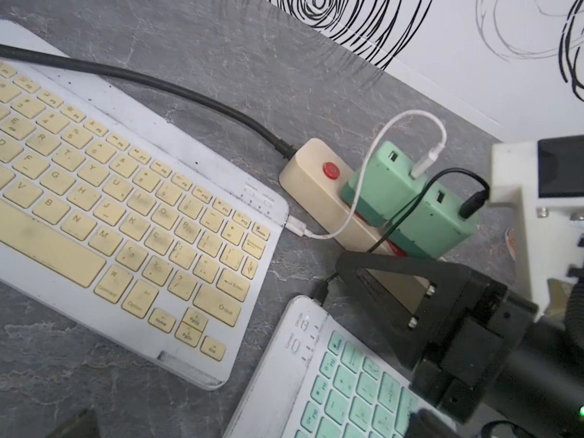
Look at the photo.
1. Tell me how far into the scene the spot at pixel x=105, y=132 sits, measured from the camera. In cm, please. Tell me briefly.
21.2 cm, roughly.
2. Report the point-to-point distance between the spot at pixel x=529, y=423 and the spot at pixel x=550, y=397. In cm, please. Tell me briefly.
Around 1.8 cm.
3. Camera distance of the spot at pixel x=550, y=397? In cm, please. Tell me briefly.
Looks like 16.5 cm.
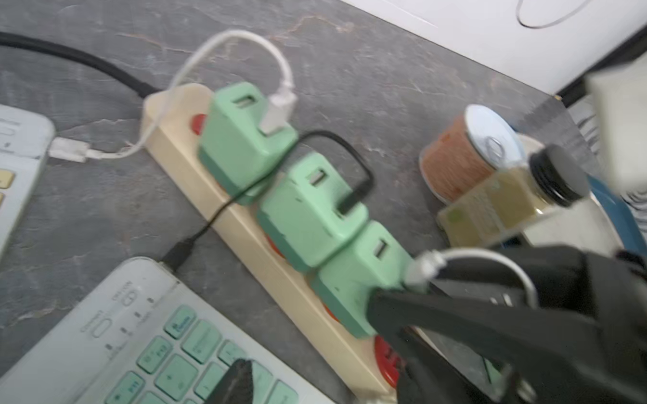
4. Tell me how far into the scene the spot at pixel x=105, y=47 sits, measured from the camera. In cm, please. Tell me briefly.
22.3 cm, roughly.
5. Report the point-to-point distance between the spot at pixel x=181, y=319 and the spot at pixel x=481, y=175. In cm, please. Tell me briefly.
Around 24.8 cm.
6. Camera distance of the spot at pixel x=529, y=396? In cm, please. Tell me briefly.
Looks like 10.3 cm.
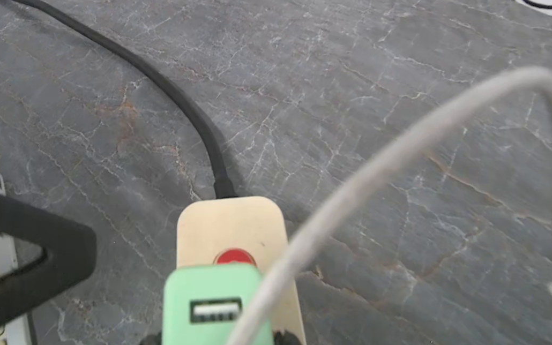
7. Tell me how far into the scene the spot at pixel x=478, y=4 sits, measured from the camera. In cm, please. Tell me briefly.
30.2 cm, roughly.
8. Report the point-to-point distance between the spot at pixel x=162, y=262 and the spot at pixel x=442, y=27. In cm, please. Tell me briefly.
Around 25.3 cm.
9. Camera distance of the spot at pixel x=36, y=135? In cm, please. Tell me briefly.
Looks like 20.4 cm.
